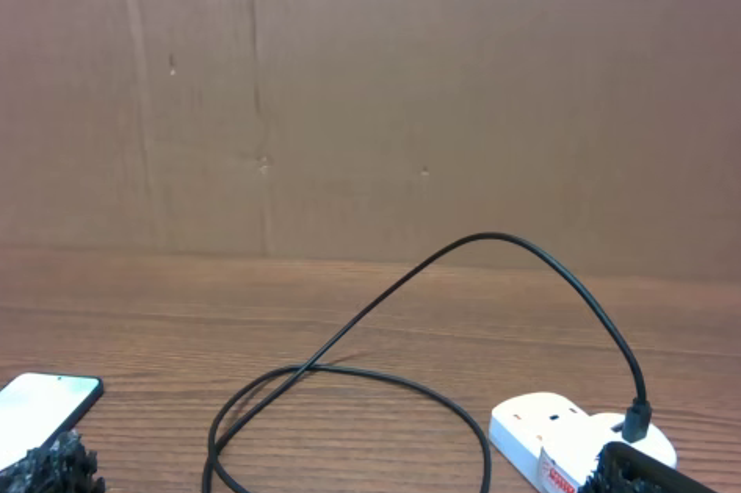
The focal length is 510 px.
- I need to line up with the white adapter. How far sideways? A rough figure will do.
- Right: 11 centimetres.
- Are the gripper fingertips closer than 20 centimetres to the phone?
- Nope.
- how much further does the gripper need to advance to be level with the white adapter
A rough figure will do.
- 16 centimetres.
